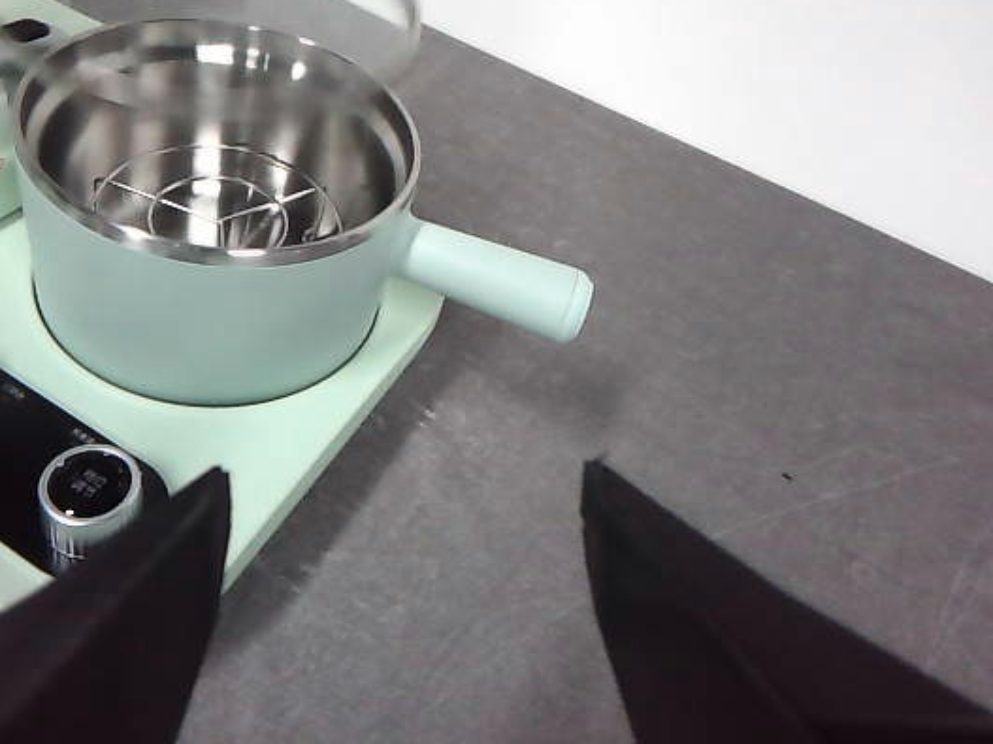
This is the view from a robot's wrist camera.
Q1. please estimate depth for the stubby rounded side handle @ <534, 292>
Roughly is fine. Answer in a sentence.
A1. The distance from the camera to the stubby rounded side handle @ <534, 292> is 339 mm.

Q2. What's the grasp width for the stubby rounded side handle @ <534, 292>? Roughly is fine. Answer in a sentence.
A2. The breadth of the stubby rounded side handle @ <534, 292> is about 27 mm.

